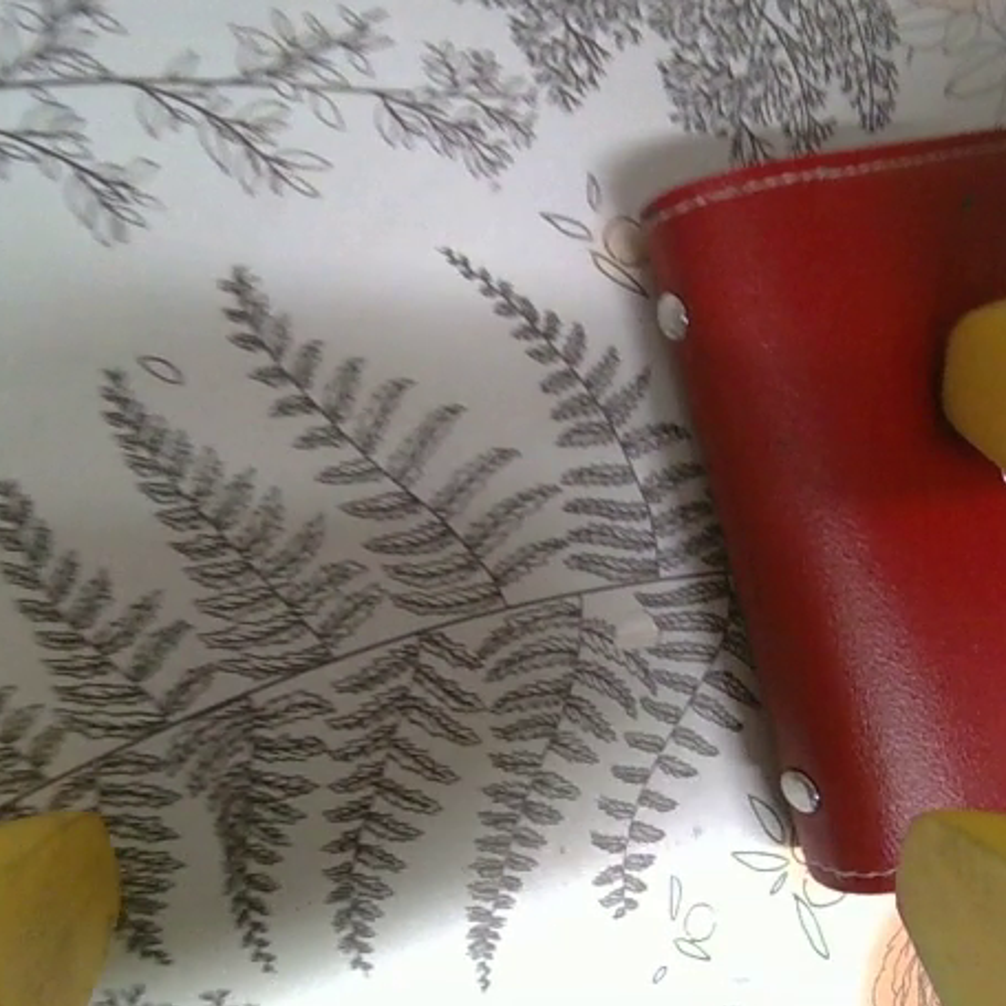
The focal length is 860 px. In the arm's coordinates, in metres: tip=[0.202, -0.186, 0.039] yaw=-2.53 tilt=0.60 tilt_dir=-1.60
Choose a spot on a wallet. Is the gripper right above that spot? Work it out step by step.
Wallet: at (870, 508)
Where the gripper would land: (463, 782)
Offset right in the picture: about 0.054 m
Offset up in the picture: about 0.038 m
Picture right, in the arm's axes = (cos(yaw), sin(yaw)) = (cos(-2.53), sin(-2.53)) = (-0.819, -0.574)
Picture up, in the arm's axes = (-sin(yaw), cos(yaw)) = (0.574, -0.819)
Move = offset right * picture right + offset up * picture up = 0.054 * (-0.819, -0.574) + 0.038 * (0.574, -0.819) = (-0.022, -0.062) m
Target = tip + move = (0.202, -0.186) + (-0.022, -0.062) = (0.180, -0.248) m
Distance to move = sqrt((-0.022)^2 + (-0.062)^2) = 0.066 m
Lined up (within 0.02 m)? 0.066 >= 0.02, so no
